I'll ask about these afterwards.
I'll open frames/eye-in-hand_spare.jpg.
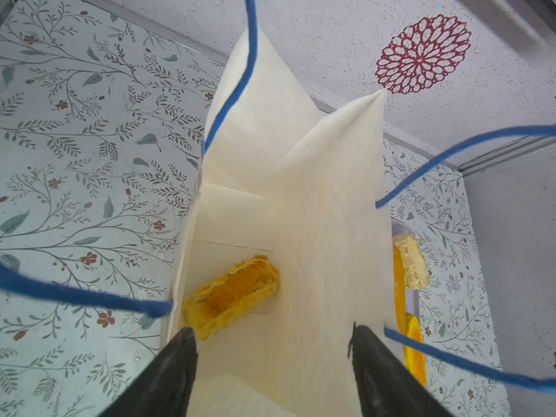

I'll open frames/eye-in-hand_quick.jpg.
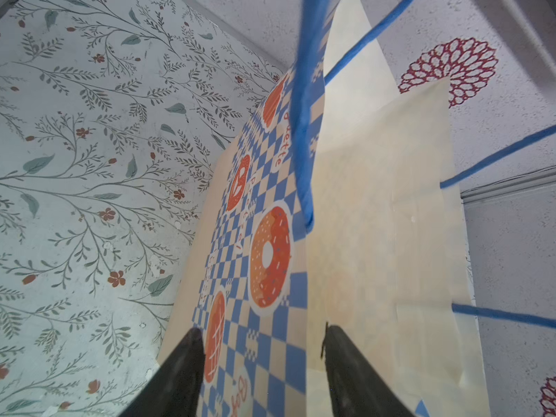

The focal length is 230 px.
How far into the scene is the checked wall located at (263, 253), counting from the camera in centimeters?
~12.0 cm
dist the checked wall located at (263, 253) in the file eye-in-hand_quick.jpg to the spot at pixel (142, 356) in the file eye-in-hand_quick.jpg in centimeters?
~25.8 cm
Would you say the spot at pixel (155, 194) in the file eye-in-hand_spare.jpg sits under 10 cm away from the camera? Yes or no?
no
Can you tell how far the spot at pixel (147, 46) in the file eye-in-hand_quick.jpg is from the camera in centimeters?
~36.5 cm
